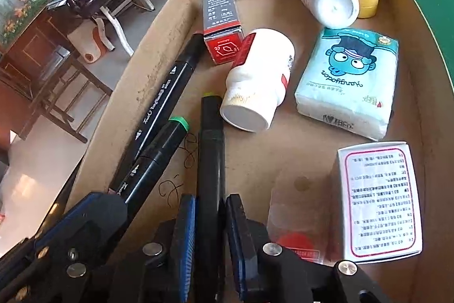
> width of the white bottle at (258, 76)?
Around 1.3 in, I'd say.
